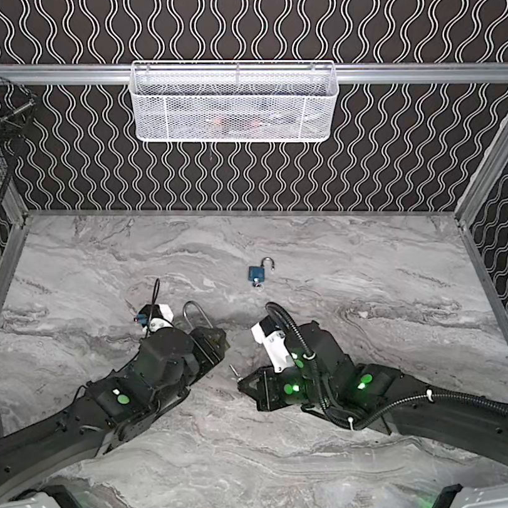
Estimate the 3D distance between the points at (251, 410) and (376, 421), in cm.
35.2
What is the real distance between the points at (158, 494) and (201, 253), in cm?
54.6
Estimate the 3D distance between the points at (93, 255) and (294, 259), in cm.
49.3
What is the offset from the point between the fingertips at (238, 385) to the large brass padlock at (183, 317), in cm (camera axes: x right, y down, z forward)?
-11.3, -9.0, 24.1
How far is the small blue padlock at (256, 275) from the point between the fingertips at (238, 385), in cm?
33.5
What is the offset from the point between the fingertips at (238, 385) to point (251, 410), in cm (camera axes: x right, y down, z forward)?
2.9, 7.2, 8.8
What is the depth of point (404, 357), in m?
0.97
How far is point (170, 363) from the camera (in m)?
0.62
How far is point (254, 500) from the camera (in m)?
0.80
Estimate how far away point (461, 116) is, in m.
1.05
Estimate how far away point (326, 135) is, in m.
0.94
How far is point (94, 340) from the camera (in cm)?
100.0
